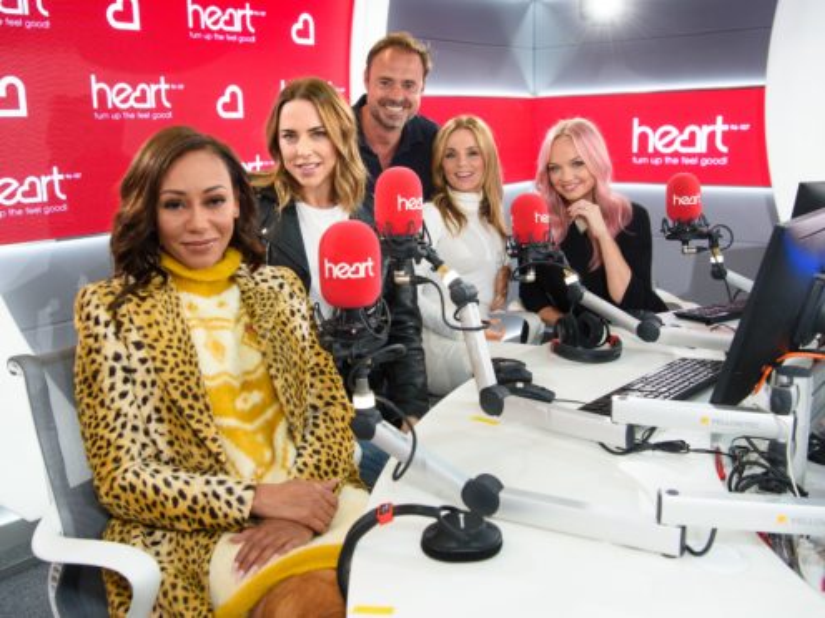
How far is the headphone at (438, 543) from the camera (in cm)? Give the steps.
Opposite edges: (336, 578), (500, 530)
Real size parallel to the image plane ≈ 26.3 cm
Size in the image = √((500 − 336)² + (578 − 530)²) = 171 px
Focal length ≈ 810 px
Distance from the camera = focal length × real size ÷ size in the image = 810 × 26.3 ÷ 171 = 124.6 cm
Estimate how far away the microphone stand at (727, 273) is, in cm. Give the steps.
Opposite edges: (715, 225), (745, 294)
Real size parallel to the image plane ≈ 21.8 cm
Size in the image = √((745 − 715)² + (294 − 225)²) = 75 px
Distance from the camera = focal length × real size ÷ size in the image = 810 × 21.8 ÷ 75 = 235.4 cm
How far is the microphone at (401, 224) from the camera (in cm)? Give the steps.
Opposite edges: (400, 166), (400, 283)
Real size parallel to the image plane ≈ 23.8 cm
Size in the image = 283 − 166 = 117 px
Distance from the camera = focal length × real size ÷ size in the image = 810 × 23.8 ÷ 117 = 164.8 cm
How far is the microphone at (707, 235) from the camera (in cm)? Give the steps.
Opposite edges: (671, 177), (748, 293)
Real size parallel to the image plane ≈ 42.3 cm
Size in the image = √((748 − 671)² + (293 − 177)²) = 139 px
Distance from the camera = focal length × real size ÷ size in the image = 810 × 42.3 ÷ 139 = 246.5 cm
